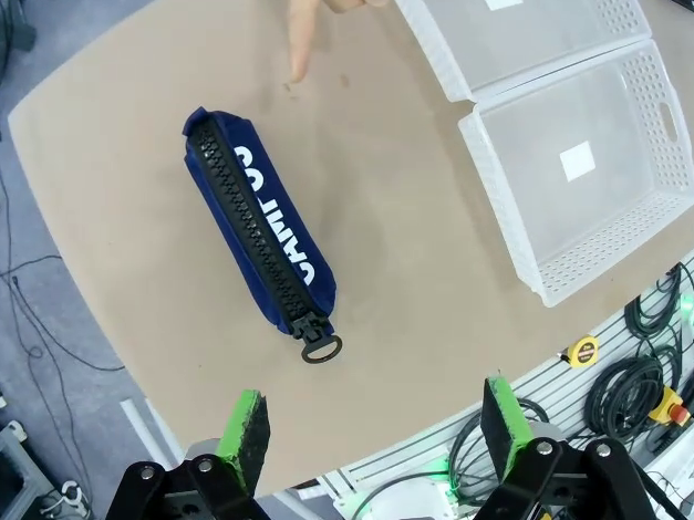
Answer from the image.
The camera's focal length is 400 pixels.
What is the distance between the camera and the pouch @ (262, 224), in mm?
~307 mm
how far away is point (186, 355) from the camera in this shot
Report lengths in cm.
~42.1 cm
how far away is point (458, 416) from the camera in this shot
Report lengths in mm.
~643 mm
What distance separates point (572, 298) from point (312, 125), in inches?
~14.8 in
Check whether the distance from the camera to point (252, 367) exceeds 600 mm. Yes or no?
No
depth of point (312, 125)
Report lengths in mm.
~383 mm
